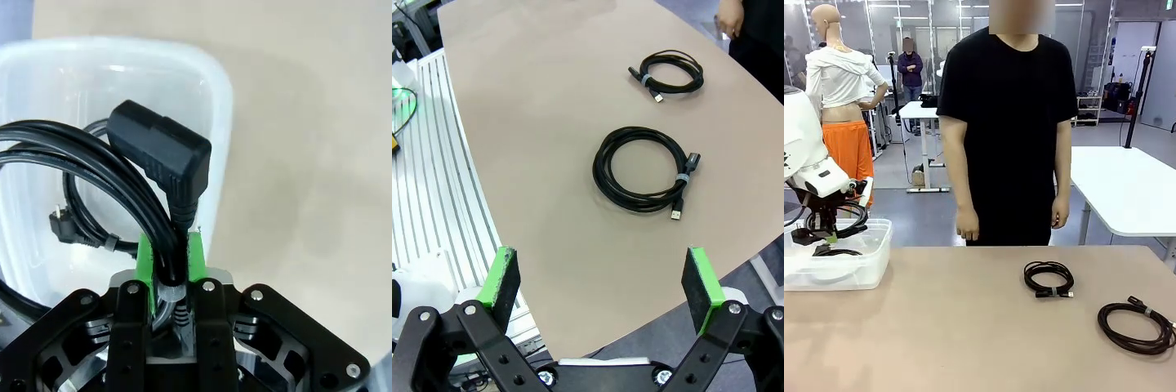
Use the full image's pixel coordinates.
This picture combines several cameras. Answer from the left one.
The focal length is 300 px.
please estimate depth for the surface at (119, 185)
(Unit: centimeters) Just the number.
12.3
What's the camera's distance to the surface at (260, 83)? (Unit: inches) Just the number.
10.2
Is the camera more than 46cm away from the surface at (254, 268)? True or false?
false
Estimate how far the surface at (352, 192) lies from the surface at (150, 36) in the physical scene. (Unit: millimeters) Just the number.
260
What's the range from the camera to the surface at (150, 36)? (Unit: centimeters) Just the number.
25.7
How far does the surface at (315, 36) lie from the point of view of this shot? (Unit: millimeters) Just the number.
229
